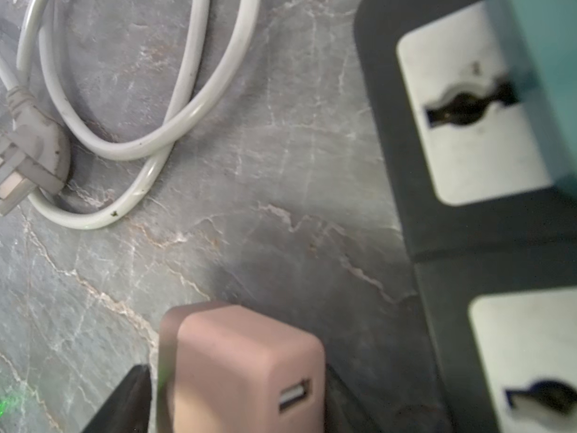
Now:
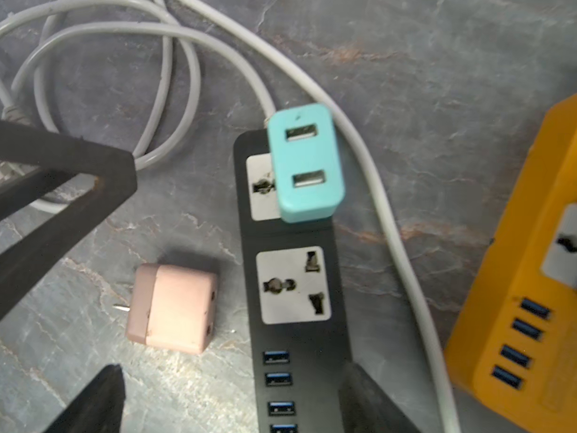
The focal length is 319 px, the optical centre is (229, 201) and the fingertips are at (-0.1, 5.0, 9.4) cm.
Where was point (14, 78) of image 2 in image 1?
[17, 52]
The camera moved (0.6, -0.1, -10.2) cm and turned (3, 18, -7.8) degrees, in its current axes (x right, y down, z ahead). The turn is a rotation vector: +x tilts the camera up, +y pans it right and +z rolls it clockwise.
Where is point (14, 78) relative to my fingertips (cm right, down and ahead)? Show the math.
Match in image 1: (17, 52)
Lens distortion: small
Without the rotation = (17, 52) rotated by (-3, -18, 7.8) degrees = (-130, -14)
Shift in x = -130 - 14 = -144 px
Pixels from centre = -130 - 229 = -359 px
Depth = (focal length × move right - pixels from centre × move ahead) / shift = (319 × 0.6 - (-359) × (-10.2)) / (-144) = (191.4 - 3661.8) / (-144) = -3470.4 / (-144) = 24.1 cm
Right of the camera ≈ -16.3 cm
Down from the camera ≈ -8.7 cm
Offset = (right, down, depth) - fingertips = (-16.3, -8.7, 24.1) - (-0.1, 5.0, 9.4) = (-16.2, -13.7, 14.7) cm
Between the fingers? no
